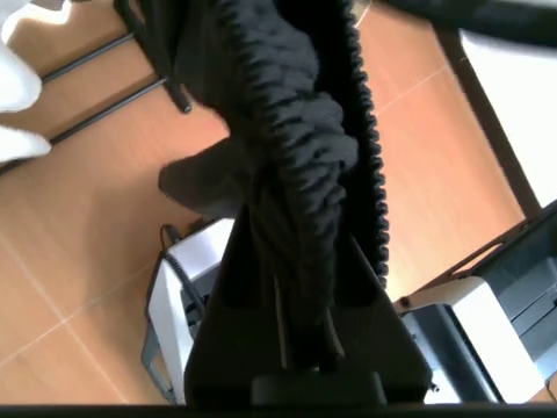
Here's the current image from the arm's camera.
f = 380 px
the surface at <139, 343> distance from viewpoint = 114.3 centimeters
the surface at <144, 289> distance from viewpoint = 115.0 centimeters
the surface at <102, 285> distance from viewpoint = 111.6 centimeters
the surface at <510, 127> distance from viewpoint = 149.2 centimeters
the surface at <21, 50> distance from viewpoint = 103.6 centimeters
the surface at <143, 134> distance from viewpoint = 114.9 centimeters
